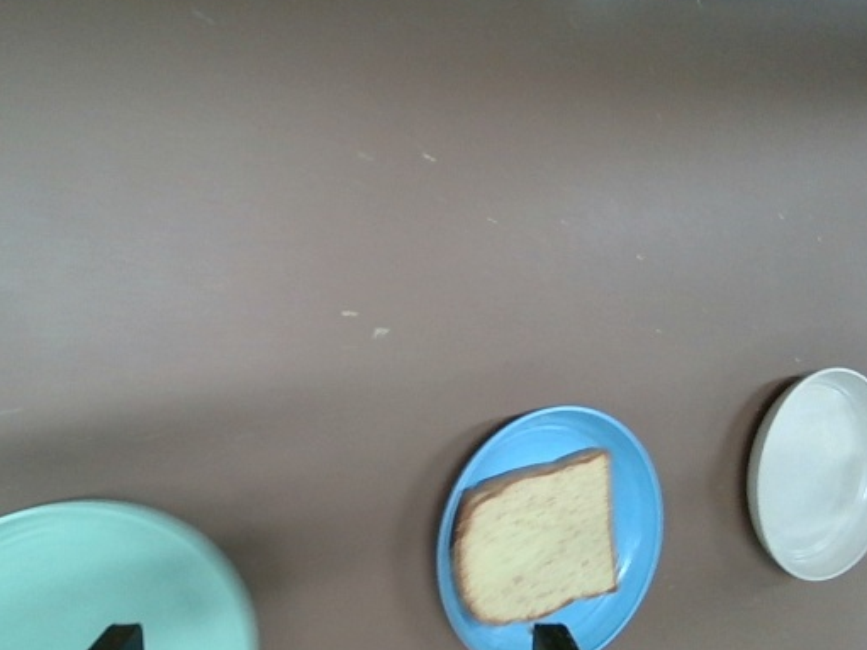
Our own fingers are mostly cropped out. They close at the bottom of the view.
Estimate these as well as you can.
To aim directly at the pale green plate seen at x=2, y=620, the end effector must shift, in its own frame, down.
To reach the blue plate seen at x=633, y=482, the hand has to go right.
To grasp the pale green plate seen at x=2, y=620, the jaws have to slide left.
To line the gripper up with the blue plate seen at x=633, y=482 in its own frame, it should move 20.4 cm to the right and 4.0 cm down.
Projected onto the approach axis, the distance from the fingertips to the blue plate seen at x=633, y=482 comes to 33.9 cm.
